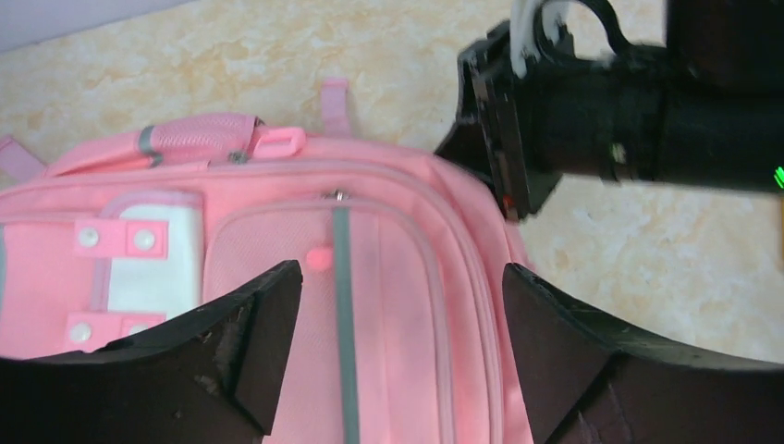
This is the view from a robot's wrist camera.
The gripper must shift which way to line up with the pink strap at (23, 166), left or right?
a. left b. right
a. left
Is the pink strap at (23, 166) still farther away than 50 centimeters along the line the tool tip is pointing?
a. Yes b. No
b. No
